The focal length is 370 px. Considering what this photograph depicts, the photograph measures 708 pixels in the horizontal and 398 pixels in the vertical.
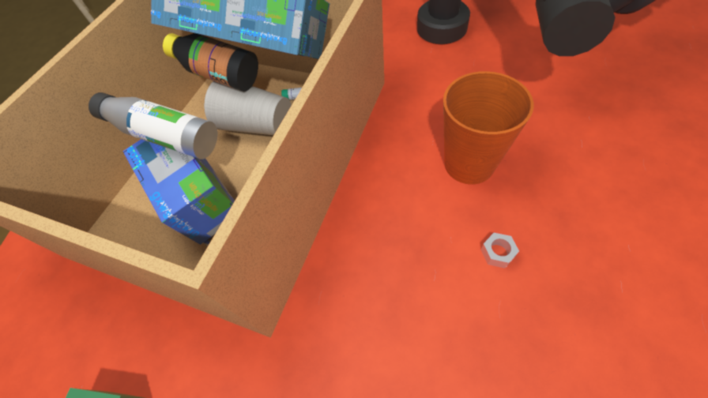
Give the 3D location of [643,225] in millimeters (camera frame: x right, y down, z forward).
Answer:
(328, 30, 417)

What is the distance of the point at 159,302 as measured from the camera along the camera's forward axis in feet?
1.391

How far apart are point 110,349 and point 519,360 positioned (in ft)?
1.408

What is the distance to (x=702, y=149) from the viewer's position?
460mm

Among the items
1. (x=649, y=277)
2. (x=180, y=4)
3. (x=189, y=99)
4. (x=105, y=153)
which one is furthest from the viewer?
(x=189, y=99)

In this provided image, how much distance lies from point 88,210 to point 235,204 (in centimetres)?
31.8

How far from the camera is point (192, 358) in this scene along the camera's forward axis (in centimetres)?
38.9

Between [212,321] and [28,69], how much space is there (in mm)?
2435

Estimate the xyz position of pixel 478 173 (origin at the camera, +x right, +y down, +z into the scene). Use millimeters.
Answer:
(148, -31, 438)

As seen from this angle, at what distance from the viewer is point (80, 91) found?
42.6 cm

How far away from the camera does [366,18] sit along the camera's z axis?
42.4 centimetres

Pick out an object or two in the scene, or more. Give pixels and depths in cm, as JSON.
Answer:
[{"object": "box", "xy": [181, 189], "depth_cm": 39.0}, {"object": "cup", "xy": [482, 112], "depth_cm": 44.9}, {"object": "nut", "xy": [502, 242], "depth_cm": 41.2}, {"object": "bottle", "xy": [156, 124], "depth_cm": 38.4}]

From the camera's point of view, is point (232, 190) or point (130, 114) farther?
point (232, 190)

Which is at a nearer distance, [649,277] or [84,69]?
[649,277]

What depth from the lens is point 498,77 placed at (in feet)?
1.336

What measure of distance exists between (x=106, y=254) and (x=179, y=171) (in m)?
0.151

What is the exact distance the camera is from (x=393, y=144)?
51.1 centimetres

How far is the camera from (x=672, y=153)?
46.1cm
